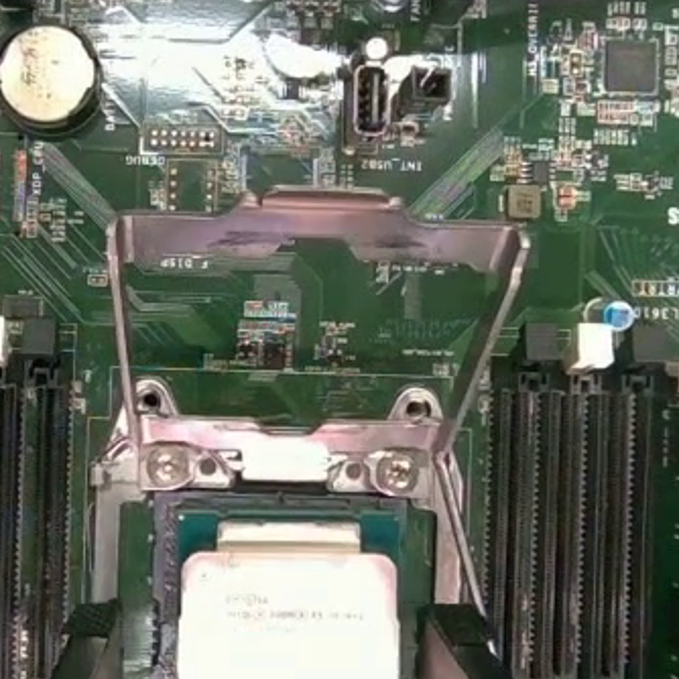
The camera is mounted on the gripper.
Relative to the camera, the motherboard located at (488, 285) sits at a depth of 170 millimetres.
The chip located at (629, 57) measures 11 millimetres across.
